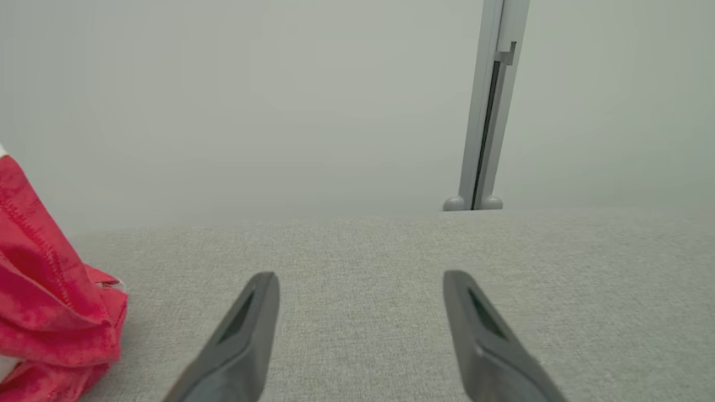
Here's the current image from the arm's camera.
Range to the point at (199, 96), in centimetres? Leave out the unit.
69.1
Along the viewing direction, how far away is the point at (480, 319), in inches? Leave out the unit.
3.5
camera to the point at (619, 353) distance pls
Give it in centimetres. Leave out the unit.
23.8
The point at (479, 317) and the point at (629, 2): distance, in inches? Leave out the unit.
30.5
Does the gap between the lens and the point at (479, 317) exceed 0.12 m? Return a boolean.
false
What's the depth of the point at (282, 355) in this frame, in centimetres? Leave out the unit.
24.5
